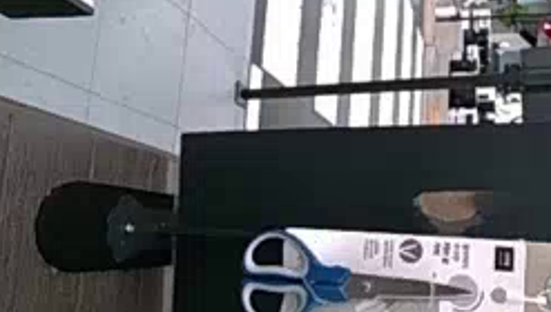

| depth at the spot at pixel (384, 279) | 329 mm |
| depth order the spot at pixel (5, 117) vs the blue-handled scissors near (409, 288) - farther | The spot at pixel (5, 117) |
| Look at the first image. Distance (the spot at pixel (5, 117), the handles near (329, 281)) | 273 mm |
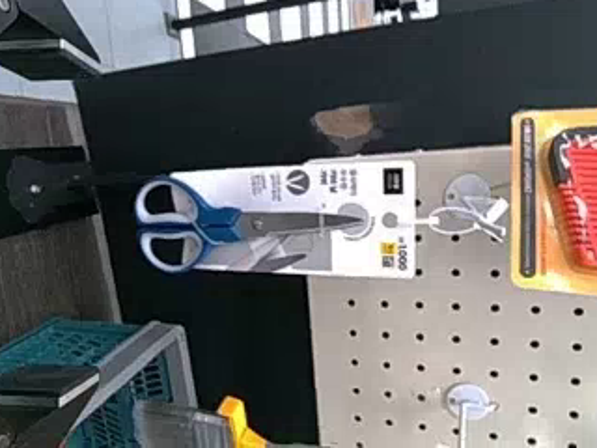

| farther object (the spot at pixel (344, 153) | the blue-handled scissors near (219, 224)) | The spot at pixel (344, 153) |
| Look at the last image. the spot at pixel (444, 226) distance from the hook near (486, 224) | 96 mm |
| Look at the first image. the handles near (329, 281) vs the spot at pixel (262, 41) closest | The handles near (329, 281) |
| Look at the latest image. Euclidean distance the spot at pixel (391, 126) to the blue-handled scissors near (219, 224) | 174 mm |
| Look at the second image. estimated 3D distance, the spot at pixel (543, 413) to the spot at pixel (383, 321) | 146 mm |
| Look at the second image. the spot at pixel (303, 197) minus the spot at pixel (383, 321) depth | -84 mm |
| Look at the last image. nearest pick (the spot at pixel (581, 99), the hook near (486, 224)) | The hook near (486, 224) |
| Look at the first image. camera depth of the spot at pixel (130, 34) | 1634 mm |
